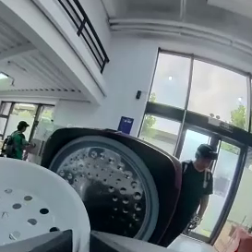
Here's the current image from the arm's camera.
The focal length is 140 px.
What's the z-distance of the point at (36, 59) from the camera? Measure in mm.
The point at (36, 59) sits about 2361 mm away.

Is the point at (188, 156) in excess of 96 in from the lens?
Yes

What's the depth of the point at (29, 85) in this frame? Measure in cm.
I'd say 357.7 cm.

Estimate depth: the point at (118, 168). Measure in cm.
22.2 cm.

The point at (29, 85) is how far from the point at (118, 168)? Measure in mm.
Roughly 4570 mm in a straight line.

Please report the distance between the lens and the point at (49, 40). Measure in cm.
About 160.3 cm.

